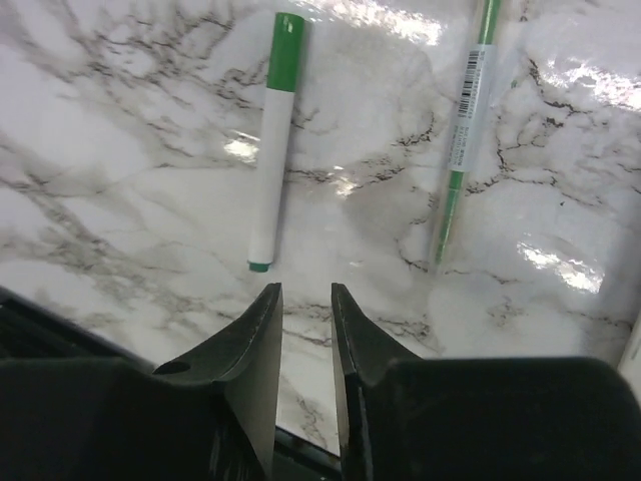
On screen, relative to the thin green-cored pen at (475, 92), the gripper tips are lower.
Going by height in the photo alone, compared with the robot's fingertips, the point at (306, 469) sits lower.
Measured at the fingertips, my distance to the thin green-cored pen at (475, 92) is 10.5 cm.
